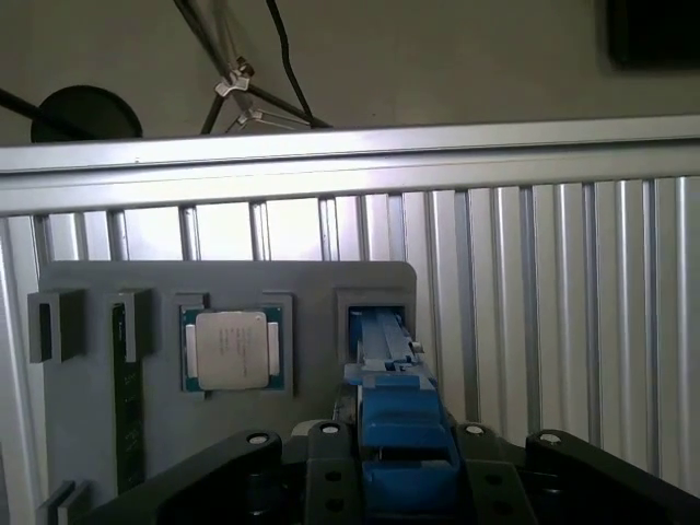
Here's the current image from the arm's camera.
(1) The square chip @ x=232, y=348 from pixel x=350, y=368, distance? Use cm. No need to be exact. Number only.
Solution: 10
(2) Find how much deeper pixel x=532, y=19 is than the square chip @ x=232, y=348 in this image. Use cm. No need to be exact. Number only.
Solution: 86
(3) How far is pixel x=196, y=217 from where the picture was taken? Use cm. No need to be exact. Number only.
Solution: 25
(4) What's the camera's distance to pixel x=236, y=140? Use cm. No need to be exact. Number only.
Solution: 25
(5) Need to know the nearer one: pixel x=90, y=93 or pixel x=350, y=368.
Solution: pixel x=350, y=368
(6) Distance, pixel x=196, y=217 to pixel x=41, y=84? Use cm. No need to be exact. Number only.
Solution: 106
